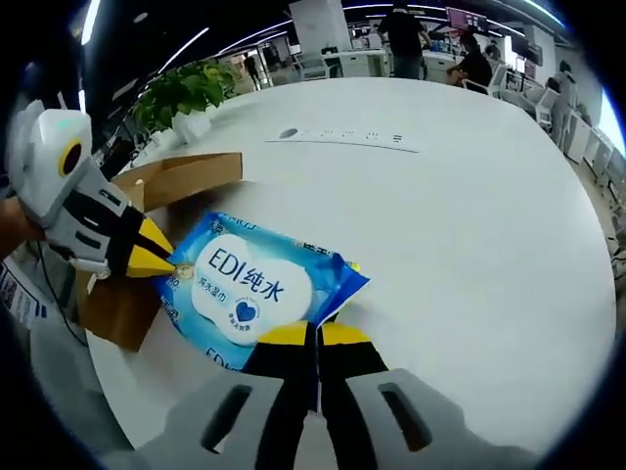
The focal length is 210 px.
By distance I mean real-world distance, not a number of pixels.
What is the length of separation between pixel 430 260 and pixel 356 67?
3.03m

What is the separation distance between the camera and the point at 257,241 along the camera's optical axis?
0.16m

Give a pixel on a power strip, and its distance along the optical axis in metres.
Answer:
(342, 137), 0.321 metres

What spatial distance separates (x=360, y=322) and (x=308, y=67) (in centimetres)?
342.2

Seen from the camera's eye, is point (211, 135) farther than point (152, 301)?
Yes

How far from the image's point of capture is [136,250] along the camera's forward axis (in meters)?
0.12

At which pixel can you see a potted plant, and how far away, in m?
[186,94], 0.437 m

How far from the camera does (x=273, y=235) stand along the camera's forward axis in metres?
0.16

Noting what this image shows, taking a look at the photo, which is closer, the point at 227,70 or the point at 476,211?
the point at 476,211

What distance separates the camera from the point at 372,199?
8.55 inches

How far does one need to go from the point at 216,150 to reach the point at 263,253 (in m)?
0.41

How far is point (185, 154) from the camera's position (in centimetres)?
51.4

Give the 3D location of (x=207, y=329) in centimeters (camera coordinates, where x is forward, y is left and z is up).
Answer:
(12.7, 7.9, -7.3)

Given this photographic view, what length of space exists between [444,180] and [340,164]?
0.14 metres

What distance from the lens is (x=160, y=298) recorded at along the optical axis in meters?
0.14

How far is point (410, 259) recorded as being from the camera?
16.3cm

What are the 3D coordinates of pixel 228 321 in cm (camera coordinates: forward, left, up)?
(12.7, 6.0, -6.4)

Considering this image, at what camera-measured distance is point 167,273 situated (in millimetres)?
147

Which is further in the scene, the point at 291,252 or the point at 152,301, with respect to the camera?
the point at 152,301
